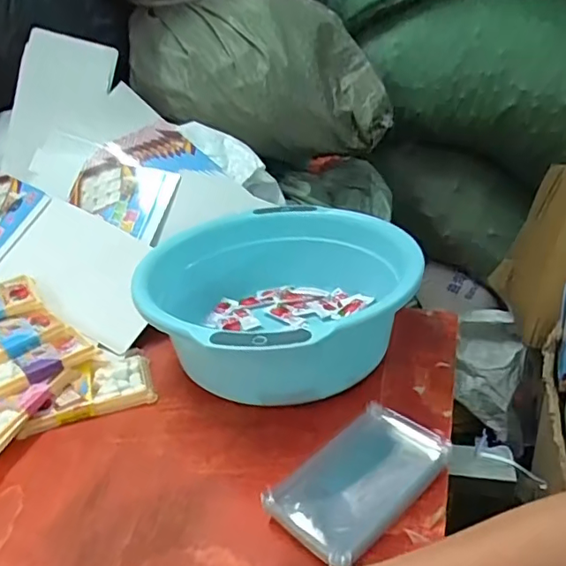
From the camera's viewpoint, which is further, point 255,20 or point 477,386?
point 477,386

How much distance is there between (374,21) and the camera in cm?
105.3

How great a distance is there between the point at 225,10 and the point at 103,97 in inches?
9.34

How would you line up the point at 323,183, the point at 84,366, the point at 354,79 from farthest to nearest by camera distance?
the point at 323,183, the point at 354,79, the point at 84,366

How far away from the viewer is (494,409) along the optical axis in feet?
3.477

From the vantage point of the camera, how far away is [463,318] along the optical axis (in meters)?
1.076

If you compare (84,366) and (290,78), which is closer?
(84,366)

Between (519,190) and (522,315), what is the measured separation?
31.4 cm

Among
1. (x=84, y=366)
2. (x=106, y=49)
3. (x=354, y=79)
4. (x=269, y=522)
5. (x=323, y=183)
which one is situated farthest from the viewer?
(x=323, y=183)

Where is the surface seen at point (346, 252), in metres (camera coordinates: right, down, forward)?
(0.080, -0.039, 0.690)

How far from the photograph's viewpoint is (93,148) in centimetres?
80.6

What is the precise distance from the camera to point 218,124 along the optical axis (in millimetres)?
831

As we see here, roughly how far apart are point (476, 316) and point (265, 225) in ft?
1.853

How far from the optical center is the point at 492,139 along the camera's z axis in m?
1.063

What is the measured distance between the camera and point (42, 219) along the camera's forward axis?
73.2cm

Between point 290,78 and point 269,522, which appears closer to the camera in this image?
point 269,522

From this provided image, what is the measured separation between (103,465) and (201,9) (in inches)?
28.00

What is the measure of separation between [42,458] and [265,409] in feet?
0.688

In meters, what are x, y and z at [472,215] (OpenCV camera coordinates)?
(0.421, -0.149, 1.225)

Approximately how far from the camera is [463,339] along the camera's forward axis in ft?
3.579

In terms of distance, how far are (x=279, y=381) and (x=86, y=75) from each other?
0.572 meters

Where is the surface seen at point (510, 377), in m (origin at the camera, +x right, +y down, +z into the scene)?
(0.422, 0.175, 1.033)

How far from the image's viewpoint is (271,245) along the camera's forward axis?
28.03 inches
